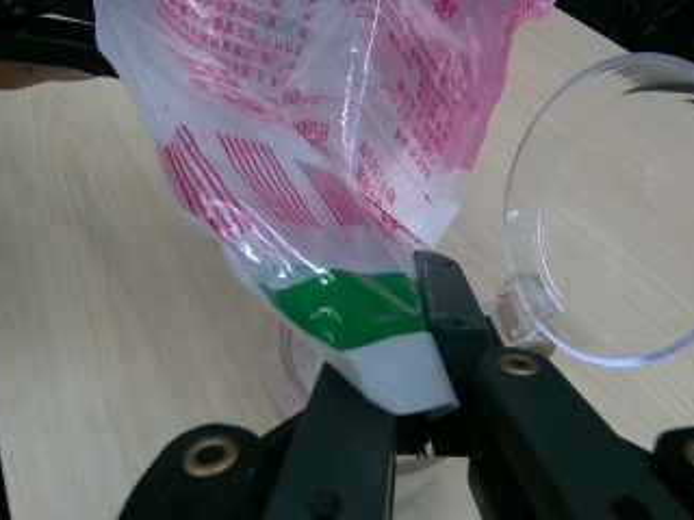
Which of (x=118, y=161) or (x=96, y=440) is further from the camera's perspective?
(x=118, y=161)

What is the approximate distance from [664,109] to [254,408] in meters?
0.206

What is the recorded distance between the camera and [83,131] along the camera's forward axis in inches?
13.86

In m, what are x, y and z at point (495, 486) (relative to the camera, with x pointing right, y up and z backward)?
(0.022, -0.033, -0.068)

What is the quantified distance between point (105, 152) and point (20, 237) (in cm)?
8.3

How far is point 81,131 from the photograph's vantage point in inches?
13.85

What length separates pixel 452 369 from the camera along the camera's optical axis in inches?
3.08

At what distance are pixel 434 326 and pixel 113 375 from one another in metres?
0.211

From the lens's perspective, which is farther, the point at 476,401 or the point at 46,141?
the point at 46,141

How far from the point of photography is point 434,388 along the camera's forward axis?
72mm

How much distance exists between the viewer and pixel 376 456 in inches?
2.26

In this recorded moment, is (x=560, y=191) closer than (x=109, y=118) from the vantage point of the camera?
Yes

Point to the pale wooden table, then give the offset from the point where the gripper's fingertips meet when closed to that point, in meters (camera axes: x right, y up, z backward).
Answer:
(96, 269), offset (-0.159, 0.001, -0.167)

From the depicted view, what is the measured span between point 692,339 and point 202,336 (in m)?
0.220

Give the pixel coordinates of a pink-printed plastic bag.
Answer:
(324, 139)

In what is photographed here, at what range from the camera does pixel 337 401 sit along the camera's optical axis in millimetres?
67

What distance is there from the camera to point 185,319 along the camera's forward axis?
0.261m

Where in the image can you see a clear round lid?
(660, 204)

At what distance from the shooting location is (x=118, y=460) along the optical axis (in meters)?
0.216

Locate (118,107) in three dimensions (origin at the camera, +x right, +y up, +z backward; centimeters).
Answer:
(-17.5, 11.8, -37.0)
